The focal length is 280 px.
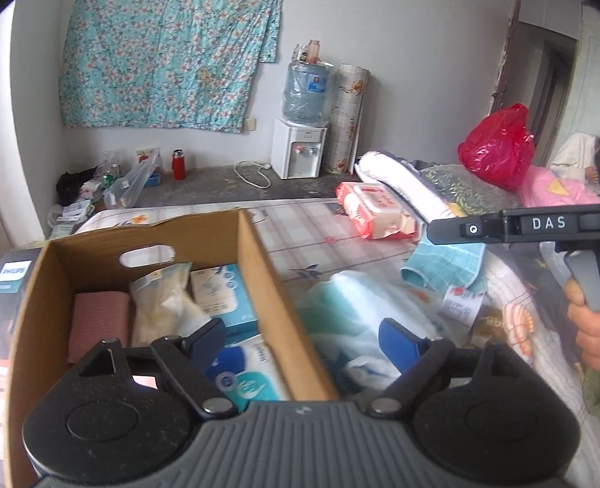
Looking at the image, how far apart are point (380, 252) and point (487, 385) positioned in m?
0.497

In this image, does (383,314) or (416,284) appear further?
(416,284)

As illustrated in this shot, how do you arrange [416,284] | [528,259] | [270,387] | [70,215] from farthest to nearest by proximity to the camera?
[70,215] > [528,259] > [416,284] > [270,387]

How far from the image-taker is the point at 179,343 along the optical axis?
96 mm

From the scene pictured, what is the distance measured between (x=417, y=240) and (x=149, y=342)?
526 millimetres

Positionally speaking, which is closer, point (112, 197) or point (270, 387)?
point (270, 387)

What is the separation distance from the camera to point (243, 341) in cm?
30.3

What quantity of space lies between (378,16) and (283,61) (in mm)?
783

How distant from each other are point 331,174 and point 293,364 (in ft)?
5.963

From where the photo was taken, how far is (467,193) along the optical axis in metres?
0.634

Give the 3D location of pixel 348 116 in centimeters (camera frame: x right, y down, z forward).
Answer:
(31.4, -83.5, 172.9)

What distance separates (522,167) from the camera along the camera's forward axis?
25.70 inches

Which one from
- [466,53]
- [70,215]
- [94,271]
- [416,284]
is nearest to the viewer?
[94,271]

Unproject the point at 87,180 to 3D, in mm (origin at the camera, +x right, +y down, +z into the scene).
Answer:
(-1421, -438, 1487)

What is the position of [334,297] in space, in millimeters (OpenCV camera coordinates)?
(38, 59, 308)

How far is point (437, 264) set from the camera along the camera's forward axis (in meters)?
0.498

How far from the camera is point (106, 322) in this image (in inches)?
11.22

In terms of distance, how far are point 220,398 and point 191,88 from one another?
1.835 meters

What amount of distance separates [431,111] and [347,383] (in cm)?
241.8

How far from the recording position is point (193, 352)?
9.7 centimetres

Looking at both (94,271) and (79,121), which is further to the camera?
(79,121)

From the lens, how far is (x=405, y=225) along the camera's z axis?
56.2 centimetres

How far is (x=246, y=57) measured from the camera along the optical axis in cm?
143.1
